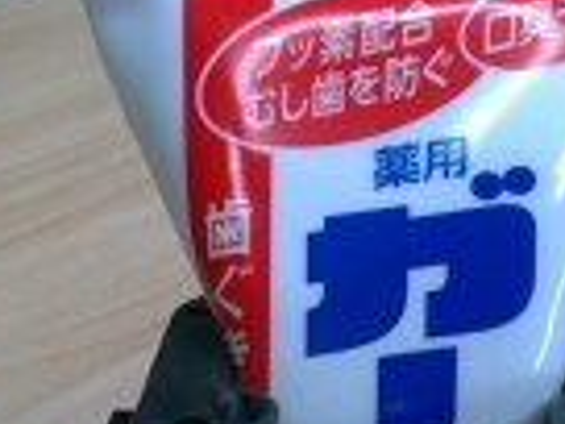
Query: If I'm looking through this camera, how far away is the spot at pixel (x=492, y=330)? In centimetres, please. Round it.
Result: around 8 centimetres
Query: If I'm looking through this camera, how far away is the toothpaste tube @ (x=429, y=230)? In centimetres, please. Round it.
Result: around 8 centimetres
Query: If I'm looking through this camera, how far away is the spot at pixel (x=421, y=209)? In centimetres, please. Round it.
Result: around 8 centimetres
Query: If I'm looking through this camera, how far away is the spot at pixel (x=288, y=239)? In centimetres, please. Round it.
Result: around 8 centimetres
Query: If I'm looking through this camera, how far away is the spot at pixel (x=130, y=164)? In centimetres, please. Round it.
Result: around 32 centimetres
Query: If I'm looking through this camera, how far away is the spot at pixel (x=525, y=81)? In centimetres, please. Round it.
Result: around 8 centimetres
